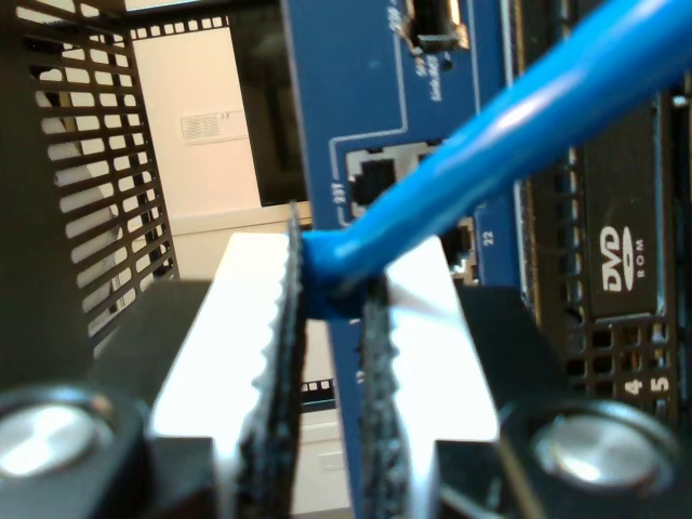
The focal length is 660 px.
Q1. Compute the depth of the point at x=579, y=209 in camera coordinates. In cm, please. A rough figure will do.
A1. 14 cm

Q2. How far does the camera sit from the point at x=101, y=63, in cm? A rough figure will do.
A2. 48 cm

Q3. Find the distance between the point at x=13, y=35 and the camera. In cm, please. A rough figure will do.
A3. 35 cm

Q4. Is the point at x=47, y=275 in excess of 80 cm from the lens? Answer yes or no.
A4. no

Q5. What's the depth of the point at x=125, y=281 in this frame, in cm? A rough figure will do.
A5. 45 cm

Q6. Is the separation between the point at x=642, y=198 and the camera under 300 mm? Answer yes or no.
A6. yes

